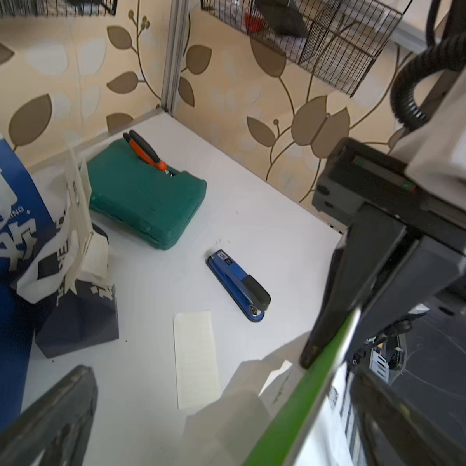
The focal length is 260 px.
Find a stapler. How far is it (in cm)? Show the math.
Location: (251, 296)
Edge pixels: (217, 251), (264, 314)
Apparent size = √((264 - 217)² + (314 - 251)²) = 79 px
Physical size ≈ 14.7 cm
Depth = focal length · physical size / apparent size = 260 · 14.7 / 79 = 48.4 cm
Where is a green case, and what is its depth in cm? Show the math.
Location: (152, 201)
Edge pixels: (90, 160), (190, 220)
Apparent size = √((190 - 90)² + (220 - 160)²) = 117 px
Physical size ≈ 24.2 cm
Depth = focal length · physical size / apparent size = 260 · 24.2 / 117 = 53.8 cm
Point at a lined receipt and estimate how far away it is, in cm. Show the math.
Location: (199, 389)
Edge pixels: (175, 361), (216, 358)
Apparent size = √((216 - 175)² + (361 - 358)²) = 41 px
Physical size ≈ 6.8 cm
Depth = focal length · physical size / apparent size = 260 · 6.8 / 41 = 43.1 cm
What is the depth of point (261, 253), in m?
0.613
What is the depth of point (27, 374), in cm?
36.3
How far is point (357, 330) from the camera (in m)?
0.133
